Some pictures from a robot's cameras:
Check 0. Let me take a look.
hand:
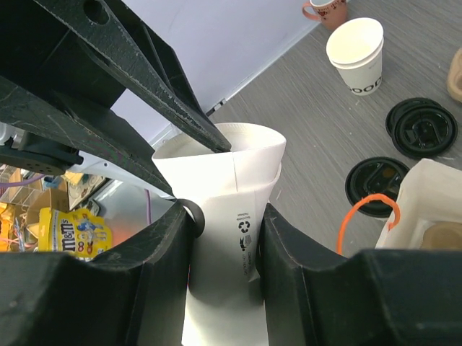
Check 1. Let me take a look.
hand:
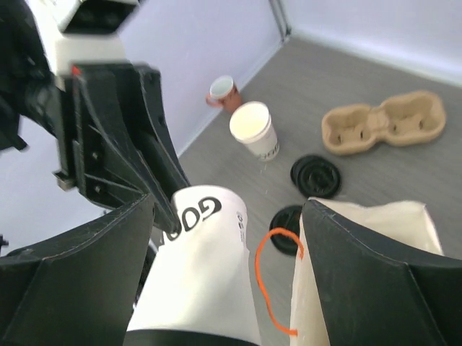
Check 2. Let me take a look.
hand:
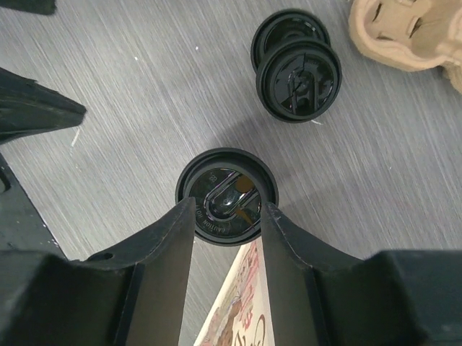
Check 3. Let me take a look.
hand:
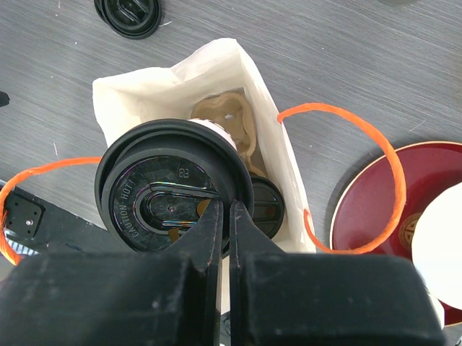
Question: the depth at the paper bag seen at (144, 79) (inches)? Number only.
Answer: 8.6

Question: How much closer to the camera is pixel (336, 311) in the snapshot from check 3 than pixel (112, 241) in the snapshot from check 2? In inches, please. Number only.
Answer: 13.8

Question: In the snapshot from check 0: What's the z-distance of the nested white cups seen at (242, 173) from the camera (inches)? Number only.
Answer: 4.5

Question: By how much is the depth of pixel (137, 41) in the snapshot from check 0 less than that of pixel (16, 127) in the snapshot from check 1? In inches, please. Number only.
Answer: 4.2

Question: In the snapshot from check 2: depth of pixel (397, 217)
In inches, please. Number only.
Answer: 14.0

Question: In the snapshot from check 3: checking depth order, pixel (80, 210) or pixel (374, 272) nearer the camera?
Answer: pixel (374, 272)

